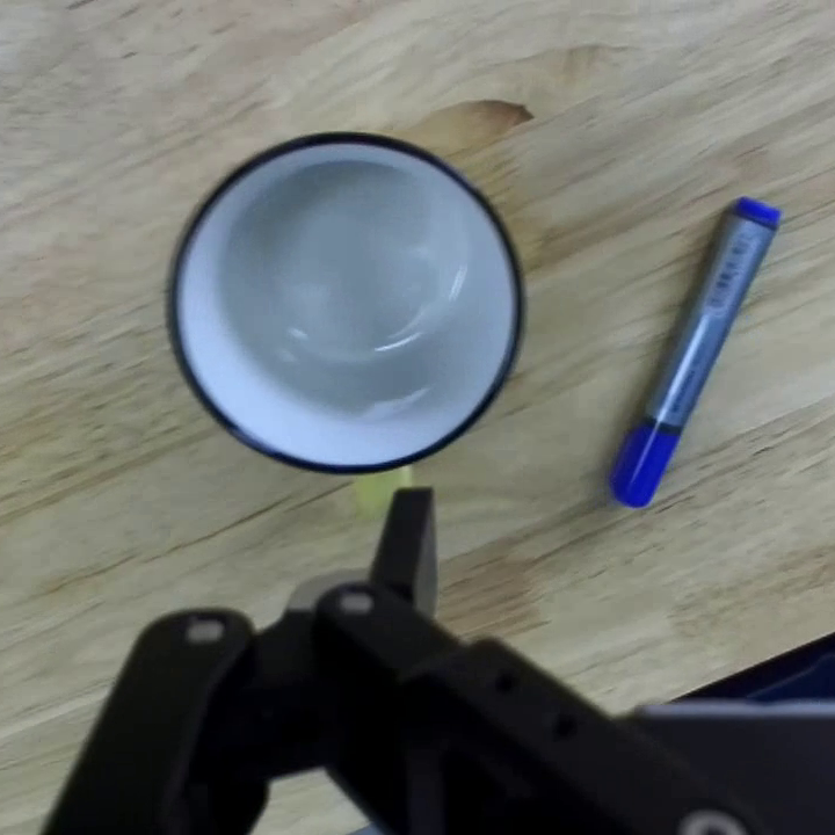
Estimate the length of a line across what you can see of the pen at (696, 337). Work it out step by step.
Physical size ≈ 12.8 cm
Edges: (620, 502), (759, 202)
Size in the image = √((759 − 620)² + (502 − 202)²) = 331 px
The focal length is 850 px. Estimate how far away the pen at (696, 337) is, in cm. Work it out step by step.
Distance from the camera = focal length × physical size ÷ size in the image = 850 × 12.8 ÷ 331 = 32.9 cm
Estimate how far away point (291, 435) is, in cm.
25.2
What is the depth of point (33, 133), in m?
0.29
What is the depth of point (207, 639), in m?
0.10
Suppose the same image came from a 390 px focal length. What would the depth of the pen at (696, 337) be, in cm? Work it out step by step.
Distance from the camera = focal length × physical size ÷ size in the image = 390 × 12.8 ÷ 331 = 15.1 cm
